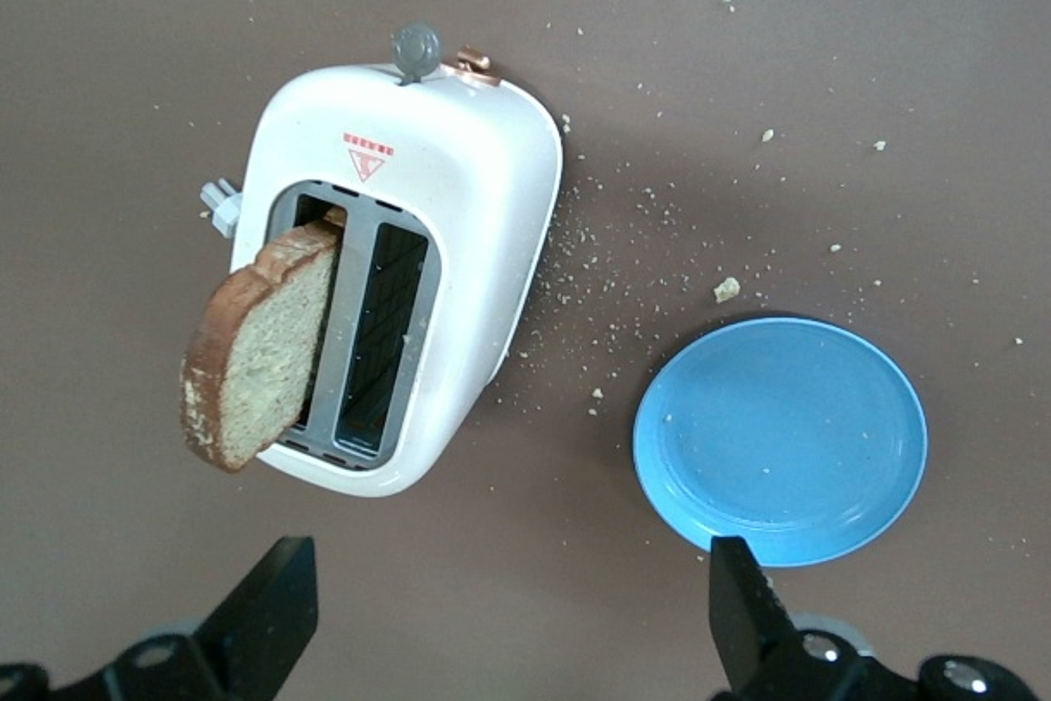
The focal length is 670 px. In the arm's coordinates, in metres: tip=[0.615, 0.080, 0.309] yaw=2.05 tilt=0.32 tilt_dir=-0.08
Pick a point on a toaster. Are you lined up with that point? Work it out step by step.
Toaster: at (435, 156)
Where the gripper would land: (621, 227)
Error right in the picture ~ -0.071 m
Error up in the picture ~ 0.072 m
Picture right, in the arm's axes = (cos(yaw), sin(yaw)) = (cos(2.05), sin(2.05)) = (-0.461, 0.887)
Picture up, in the arm's axes = (-sin(yaw), cos(yaw)) = (-0.887, -0.461)
Move = error right * picture right + error up * picture up = -0.071 * (-0.461, 0.887) + 0.072 * (-0.887, -0.461) = (-0.031, -0.096) m
Goal = tip + move = (0.615, 0.080) + (-0.031, -0.096) = (0.584, -0.016) m
Length of the move = sqrt((-0.031)**2 + (-0.096)**2) = 0.101 m
Lined up (within 0.02 m)? 0.101 >= 0.02, so no
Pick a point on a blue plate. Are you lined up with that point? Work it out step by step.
Blue plate: at (780, 435)
Where the gripper would land: (621, 227)
Error right in the picture ~ 0.119 m
Error up in the picture ~ -0.151 m
Picture right, in the arm's axes = (cos(yaw), sin(yaw)) = (cos(2.05), sin(2.05)) = (-0.461, 0.887)
Picture up, in the arm's axes = (-sin(yaw), cos(yaw)) = (-0.887, -0.461)
Move = error right * picture right + error up * picture up = 0.119 * (-0.461, 0.887) + (-0.151) * (-0.887, -0.461) = (0.079, 0.175) m
Goal = tip + move = (0.615, 0.080) + (0.079, 0.175) = (0.694, 0.255) m
Length of the move = sqrt(0.079**2 + 0.175**2) = 0.192 m
Lined up (within 0.02 m)? 0.192 >= 0.02, so no
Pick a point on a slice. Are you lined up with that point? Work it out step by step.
Slice: at (251, 358)
Where the gripper would land: (621, 227)
Error right in the picture ~ -0.144 m
Error up in the picture ~ -0.008 m
Picture right, in the arm's axes = (cos(yaw), sin(yaw)) = (cos(2.05), sin(2.05)) = (-0.461, 0.887)
Picture up, in the arm's axes = (-sin(yaw), cos(yaw)) = (-0.887, -0.461)
Move = error right * picture right + error up * picture up = -0.144 * (-0.461, 0.887) + (-0.008) * (-0.887, -0.461) = (0.073, -0.124) m
Goal = tip + move = (0.615, 0.080) + (0.073, -0.124) = (0.688, -0.044) m
Length of the move = sqrt(0.073**2 + (-0.124)**2) = 0.144 m
Lined up (within 0.02 m)? 0.144 >= 0.02, so no
